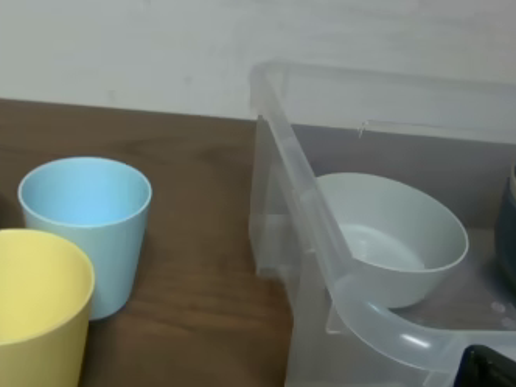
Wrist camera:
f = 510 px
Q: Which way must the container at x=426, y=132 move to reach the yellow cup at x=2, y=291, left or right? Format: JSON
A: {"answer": "left"}
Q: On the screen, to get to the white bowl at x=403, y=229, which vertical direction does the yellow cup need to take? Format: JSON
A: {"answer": "up"}
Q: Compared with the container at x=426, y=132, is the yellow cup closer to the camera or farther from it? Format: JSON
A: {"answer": "closer"}
